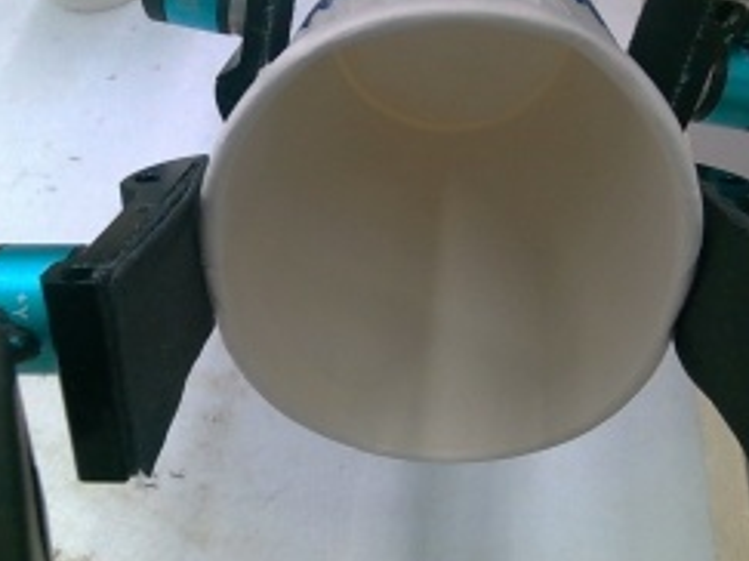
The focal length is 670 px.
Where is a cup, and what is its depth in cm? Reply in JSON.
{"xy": [503, 127], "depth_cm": 15.5}
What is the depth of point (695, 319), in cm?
9.1
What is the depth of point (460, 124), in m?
0.162
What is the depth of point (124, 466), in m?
0.075
